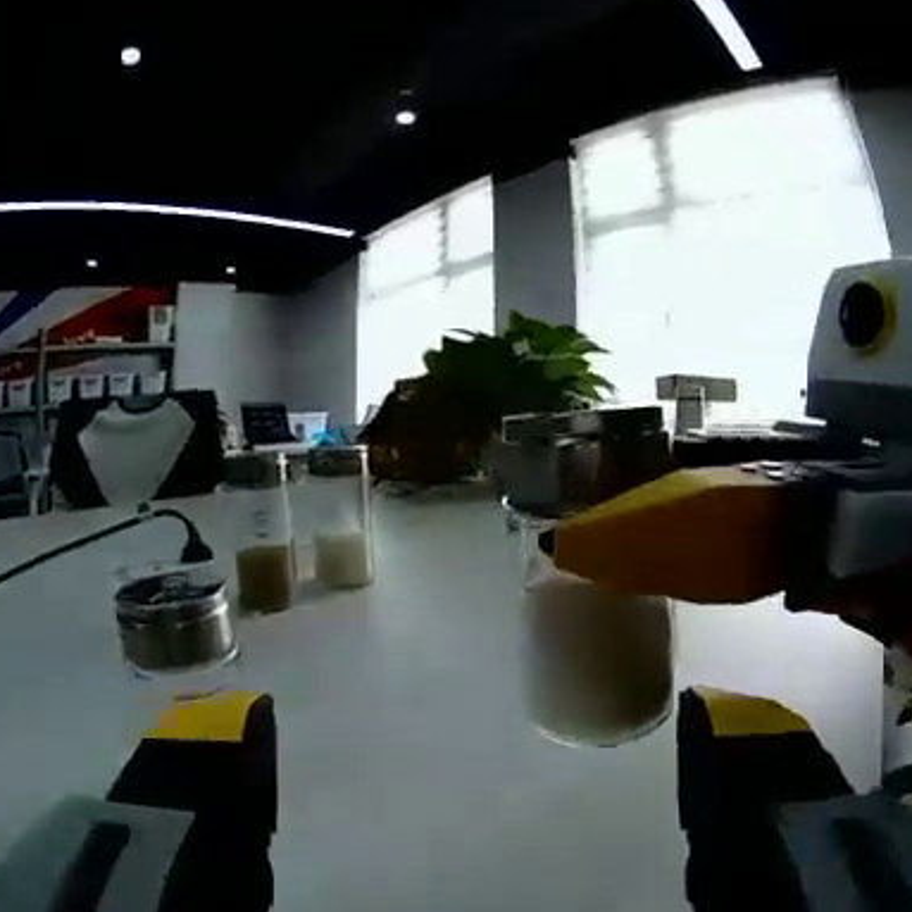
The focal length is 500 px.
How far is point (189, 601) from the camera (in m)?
0.138
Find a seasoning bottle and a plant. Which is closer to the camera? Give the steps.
Seasoning bottle: pixel (334, 491), depth ~ 40.4 cm
Plant: pixel (429, 434), depth ~ 111.2 cm
Comparison: 40.4 < 111.2
Answer: seasoning bottle
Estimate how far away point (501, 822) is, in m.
0.150
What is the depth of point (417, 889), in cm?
11.7
